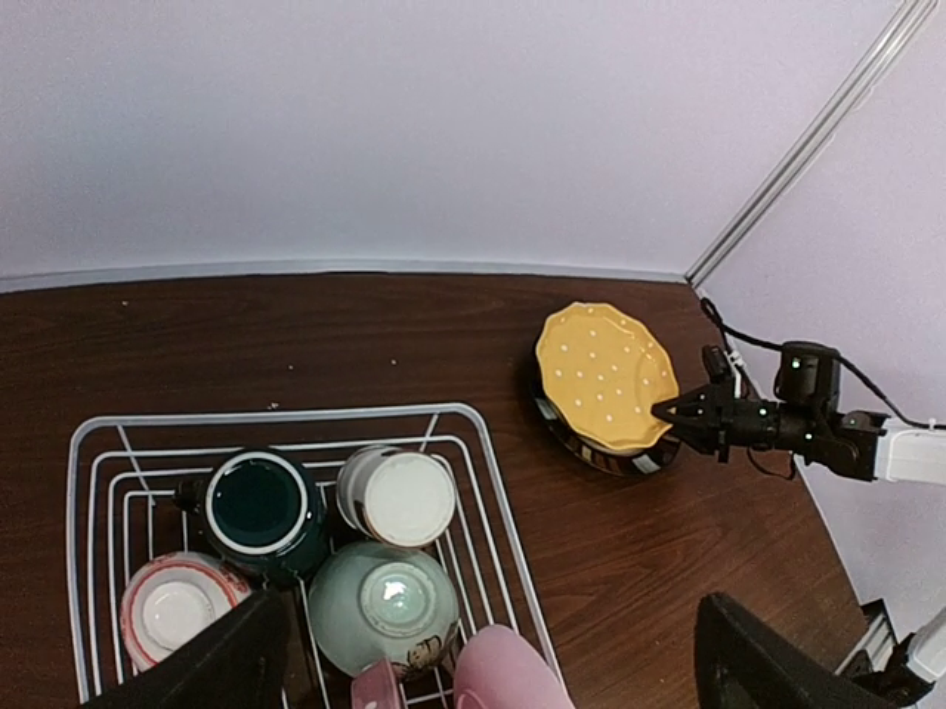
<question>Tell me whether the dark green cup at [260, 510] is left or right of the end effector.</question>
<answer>For alignment with the dark green cup at [260, 510], the direction of travel is left.</answer>
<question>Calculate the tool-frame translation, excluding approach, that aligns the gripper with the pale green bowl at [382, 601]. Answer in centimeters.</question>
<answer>The sideways and vertical offset from the gripper's axis to the pale green bowl at [382, 601] is 7.2 cm left and 18.0 cm down.</answer>
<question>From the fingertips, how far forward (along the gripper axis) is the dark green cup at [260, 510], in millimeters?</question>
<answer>The approach-axis offset between the TCP and the dark green cup at [260, 510] is 160 mm.</answer>
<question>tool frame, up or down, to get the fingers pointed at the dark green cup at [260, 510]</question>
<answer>In the end effector's frame, the vertical direction toward the dark green cup at [260, 510] is down.</answer>
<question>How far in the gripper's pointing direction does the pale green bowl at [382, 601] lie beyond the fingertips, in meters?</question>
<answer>The remaining forward travel before the fingers are even with the pale green bowl at [382, 601] is 0.149 m.</answer>
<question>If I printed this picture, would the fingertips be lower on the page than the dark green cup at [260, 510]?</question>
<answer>Yes.</answer>
